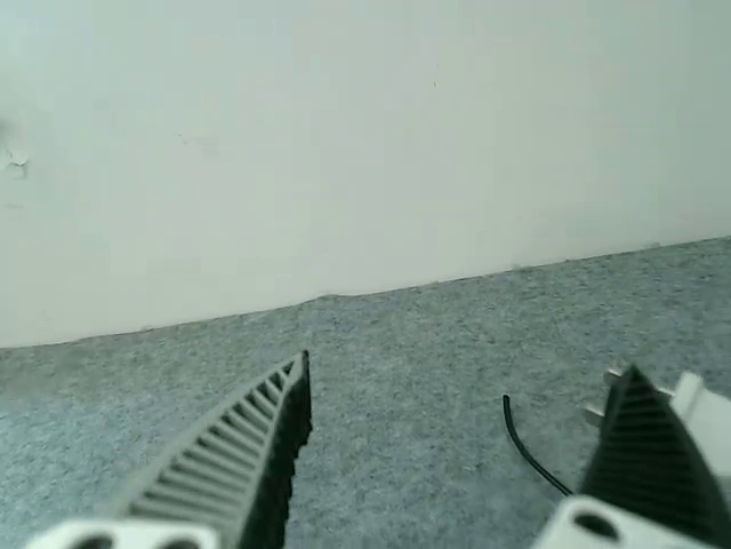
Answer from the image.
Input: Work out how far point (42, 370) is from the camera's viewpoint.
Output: about 514 millimetres
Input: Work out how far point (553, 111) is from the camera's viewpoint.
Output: about 437 millimetres
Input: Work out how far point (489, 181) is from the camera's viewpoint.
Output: about 465 millimetres
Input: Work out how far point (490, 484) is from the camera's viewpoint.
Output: about 291 millimetres
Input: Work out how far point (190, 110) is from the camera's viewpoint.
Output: about 447 millimetres
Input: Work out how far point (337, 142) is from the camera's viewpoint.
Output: about 454 millimetres
